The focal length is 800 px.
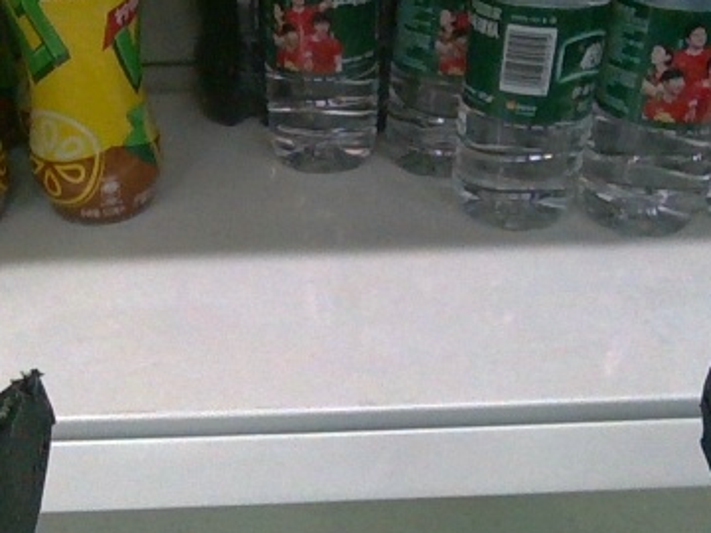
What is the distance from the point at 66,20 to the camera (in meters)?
0.338

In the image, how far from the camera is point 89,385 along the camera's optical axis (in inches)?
11.97

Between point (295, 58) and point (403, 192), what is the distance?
0.311 feet

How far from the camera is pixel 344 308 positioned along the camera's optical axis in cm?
35.2

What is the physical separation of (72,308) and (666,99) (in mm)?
282

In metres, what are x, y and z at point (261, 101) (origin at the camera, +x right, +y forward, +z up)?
(-0.061, 0.506, 0.107)

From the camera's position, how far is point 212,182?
0.450 m

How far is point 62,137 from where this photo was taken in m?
0.370

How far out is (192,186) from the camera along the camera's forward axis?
44.4 cm

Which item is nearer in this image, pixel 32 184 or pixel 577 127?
pixel 577 127

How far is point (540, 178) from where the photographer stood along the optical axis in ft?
1.299

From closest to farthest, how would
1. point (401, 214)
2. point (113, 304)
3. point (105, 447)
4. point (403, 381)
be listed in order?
point (105, 447), point (403, 381), point (113, 304), point (401, 214)

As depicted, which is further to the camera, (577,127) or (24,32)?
(577,127)

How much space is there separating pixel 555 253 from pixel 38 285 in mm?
246

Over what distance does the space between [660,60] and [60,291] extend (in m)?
0.289

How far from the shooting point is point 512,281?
375 mm

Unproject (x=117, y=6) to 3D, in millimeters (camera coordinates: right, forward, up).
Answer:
(-107, 346, 117)

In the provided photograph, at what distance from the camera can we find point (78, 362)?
1.032ft

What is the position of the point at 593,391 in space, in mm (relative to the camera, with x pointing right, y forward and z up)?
(91, 314, -48)

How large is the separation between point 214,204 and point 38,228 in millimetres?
92

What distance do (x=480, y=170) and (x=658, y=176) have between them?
84mm

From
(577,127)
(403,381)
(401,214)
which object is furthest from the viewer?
(401,214)

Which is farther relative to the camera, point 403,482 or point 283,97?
point 283,97
